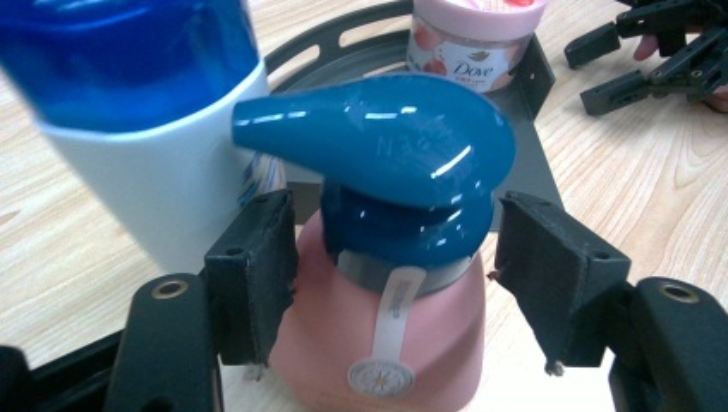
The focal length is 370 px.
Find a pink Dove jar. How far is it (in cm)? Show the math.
Position in the image: (471, 35)
Edge pixels: (409, 46), (526, 46)
Apparent span = 526 - 409 = 117 px
True span ≈ 8.6 cm
Distance = focal length * true span / apparent span = 370 * 8.6 / 117 = 27.2 cm
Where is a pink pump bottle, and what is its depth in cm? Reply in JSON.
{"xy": [406, 139], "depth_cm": 5.4}
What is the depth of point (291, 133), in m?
0.06
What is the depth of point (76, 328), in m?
0.18
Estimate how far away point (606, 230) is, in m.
0.23
